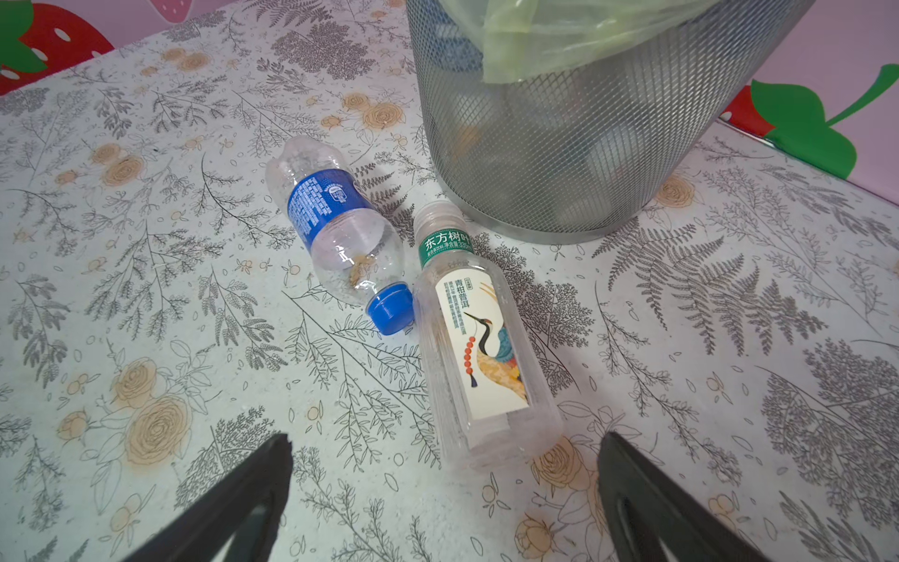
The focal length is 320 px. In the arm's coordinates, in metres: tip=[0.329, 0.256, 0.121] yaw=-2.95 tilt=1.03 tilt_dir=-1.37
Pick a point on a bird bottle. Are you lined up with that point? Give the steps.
Bird bottle: pixel (497, 418)
Going straight down, the gripper lands at: (442, 469)
Gap right in the image ≈ 0.024 m
Gap up in the image ≈ 0.016 m
Image right, in the arm's axes = (cos(yaw), sin(yaw)) = (cos(-2.95), sin(-2.95)) = (-0.982, -0.190)
Image up, in the arm's axes = (-sin(yaw), cos(yaw)) = (0.190, -0.982)
Move = gap right * image right + gap up * image up = 0.024 * (-0.982, -0.190) + 0.016 * (0.190, -0.982) = (-0.021, -0.020) m
New position = tip + move = (0.329, 0.256) + (-0.021, -0.020) = (0.308, 0.236) m
Distance to move = sqrt((-0.021)^2 + (-0.020)^2) = 0.029 m
Lined up (within 0.02 m)? 0.029 >= 0.02, so no
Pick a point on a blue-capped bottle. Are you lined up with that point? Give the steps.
Blue-capped bottle: pixel (354, 244)
Going straight down, the gripper lands at: (442, 469)
Gap right in the image ≈ -0.057 m
Gap up in the image ≈ 0.118 m
Image right, in the arm's axes = (cos(yaw), sin(yaw)) = (cos(-2.95), sin(-2.95)) = (-0.982, -0.190)
Image up, in the arm's axes = (-sin(yaw), cos(yaw)) = (0.190, -0.982)
Move = gap right * image right + gap up * image up = -0.057 * (-0.982, -0.190) + 0.118 * (0.190, -0.982) = (0.078, -0.105) m
New position = tip + move = (0.329, 0.256) + (0.078, -0.105) = (0.407, 0.151) m
Distance to move = sqrt(0.078^2 + (-0.105)^2) = 0.131 m
Lined up (within 0.02 m)? 0.131 >= 0.02, so no
